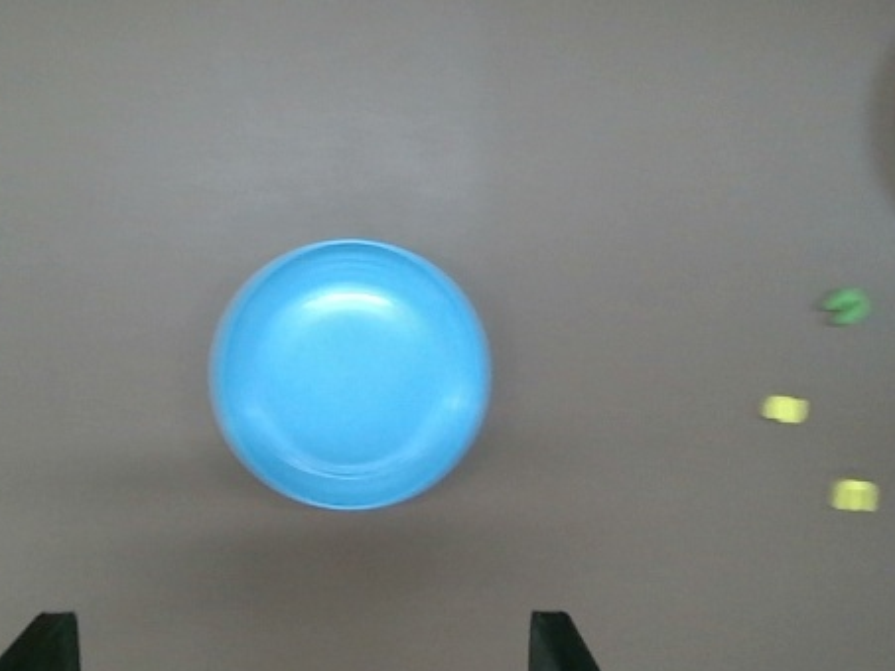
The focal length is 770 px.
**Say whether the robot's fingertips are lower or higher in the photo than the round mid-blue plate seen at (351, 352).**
lower

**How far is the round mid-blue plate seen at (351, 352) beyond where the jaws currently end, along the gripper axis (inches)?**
16

